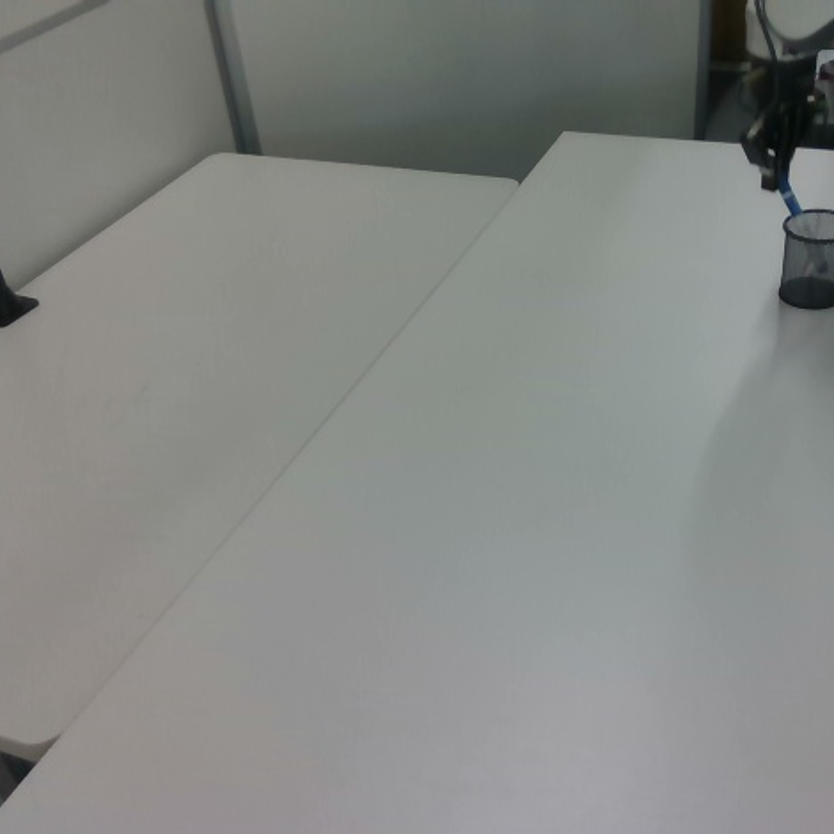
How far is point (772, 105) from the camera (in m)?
1.266
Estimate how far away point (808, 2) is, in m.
1.056
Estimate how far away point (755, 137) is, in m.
1.279
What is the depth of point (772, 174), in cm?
134.2
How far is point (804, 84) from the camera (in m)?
1.250
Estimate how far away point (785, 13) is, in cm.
107.6
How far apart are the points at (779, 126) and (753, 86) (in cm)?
6.0
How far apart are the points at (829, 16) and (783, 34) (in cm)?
5.2
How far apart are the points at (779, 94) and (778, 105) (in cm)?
1.3
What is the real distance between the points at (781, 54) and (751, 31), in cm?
4.5
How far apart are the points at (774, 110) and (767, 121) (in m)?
0.014
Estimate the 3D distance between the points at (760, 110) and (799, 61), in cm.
6.8
